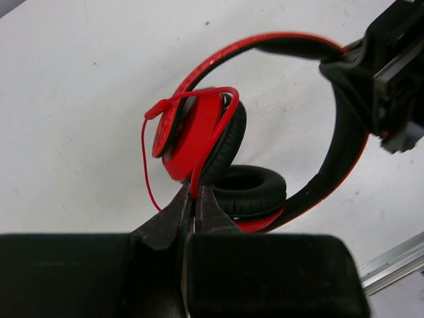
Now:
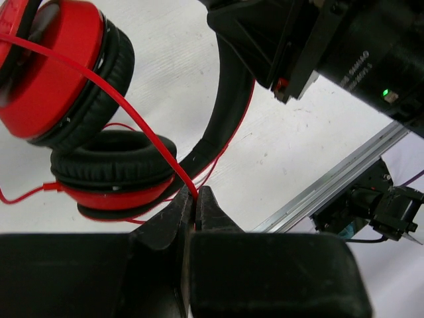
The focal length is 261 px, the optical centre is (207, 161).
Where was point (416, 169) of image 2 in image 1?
out of view
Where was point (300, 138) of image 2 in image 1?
[402, 176]
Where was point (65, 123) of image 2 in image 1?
moved
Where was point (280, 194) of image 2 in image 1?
[377, 239]
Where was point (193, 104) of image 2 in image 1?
[275, 140]
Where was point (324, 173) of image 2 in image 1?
out of view
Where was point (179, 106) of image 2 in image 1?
[261, 142]
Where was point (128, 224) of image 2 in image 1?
hidden
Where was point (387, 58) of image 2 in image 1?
out of view
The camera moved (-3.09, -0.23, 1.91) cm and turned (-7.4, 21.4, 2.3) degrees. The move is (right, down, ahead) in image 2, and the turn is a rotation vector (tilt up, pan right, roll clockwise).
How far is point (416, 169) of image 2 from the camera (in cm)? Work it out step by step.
Match in image 1: out of view, so can't triangulate
Estimated depth ~ 58.5 cm
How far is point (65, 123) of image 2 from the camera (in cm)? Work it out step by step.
Match in image 1: it moved, so can't triangulate
Estimated depth ~ 13.8 cm
